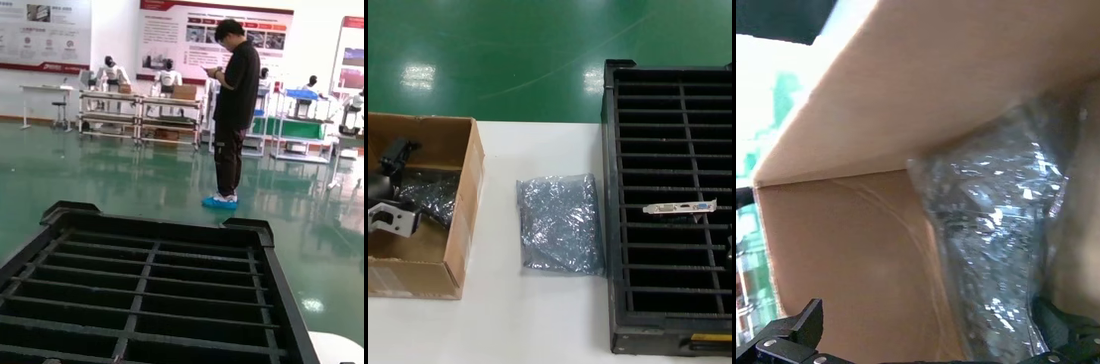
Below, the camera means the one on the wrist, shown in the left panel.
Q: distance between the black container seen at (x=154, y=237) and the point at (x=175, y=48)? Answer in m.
About 6.27 m, straight-line.
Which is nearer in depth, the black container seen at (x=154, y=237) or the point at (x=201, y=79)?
Closer: the black container seen at (x=154, y=237)
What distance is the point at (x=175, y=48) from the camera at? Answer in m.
Looks like 6.45 m.
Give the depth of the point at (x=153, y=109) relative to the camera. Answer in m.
The point at (x=153, y=109) sits about 6.22 m away.
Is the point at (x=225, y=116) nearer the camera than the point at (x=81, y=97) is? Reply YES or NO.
YES
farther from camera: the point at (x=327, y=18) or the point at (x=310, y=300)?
The point at (x=327, y=18) is the more distant one.
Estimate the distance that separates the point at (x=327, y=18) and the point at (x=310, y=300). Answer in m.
roughly 5.45 m
